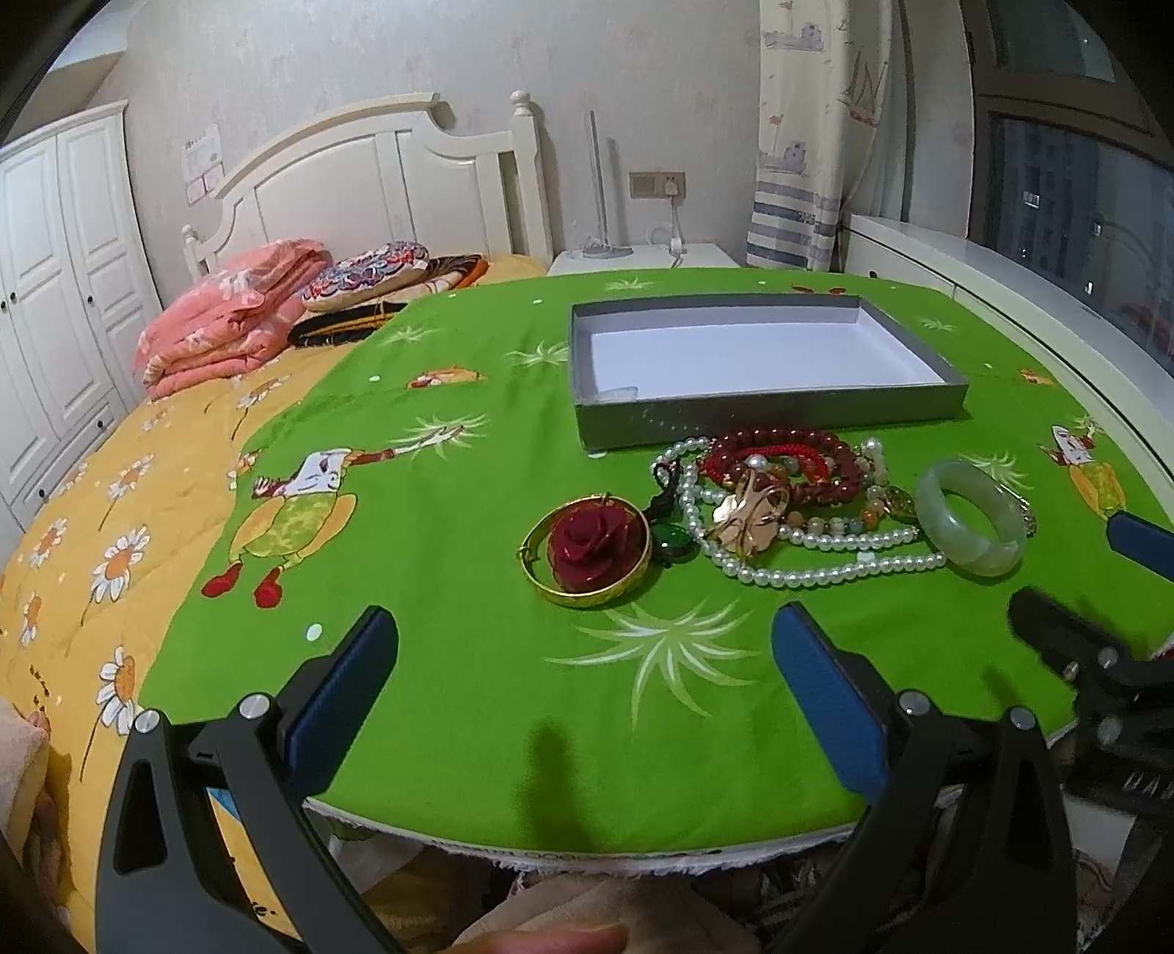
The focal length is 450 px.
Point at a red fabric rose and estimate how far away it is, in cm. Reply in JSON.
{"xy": [596, 541], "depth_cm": 19.3}
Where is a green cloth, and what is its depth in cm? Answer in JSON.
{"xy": [491, 743], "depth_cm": 14.9}
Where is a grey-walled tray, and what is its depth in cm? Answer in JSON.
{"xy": [670, 369], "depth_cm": 33.1}
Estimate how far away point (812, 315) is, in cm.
37.9
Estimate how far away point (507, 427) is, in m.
0.299
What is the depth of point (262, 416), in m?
0.760
